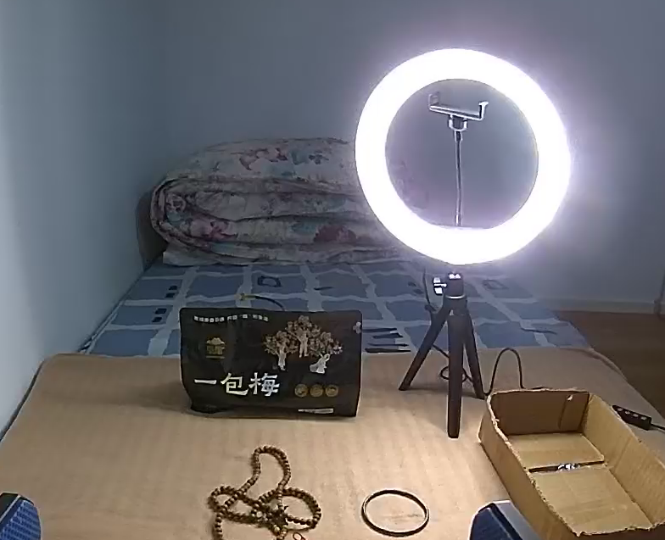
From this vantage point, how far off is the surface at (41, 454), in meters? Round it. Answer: 0.53 meters
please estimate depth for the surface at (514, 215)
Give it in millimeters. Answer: 616 millimeters
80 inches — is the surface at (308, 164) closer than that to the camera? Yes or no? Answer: Yes
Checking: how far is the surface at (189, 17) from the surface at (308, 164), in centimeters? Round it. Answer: 75 centimeters
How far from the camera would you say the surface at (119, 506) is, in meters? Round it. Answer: 0.47 meters
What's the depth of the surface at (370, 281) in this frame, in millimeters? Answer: 1298 millimeters
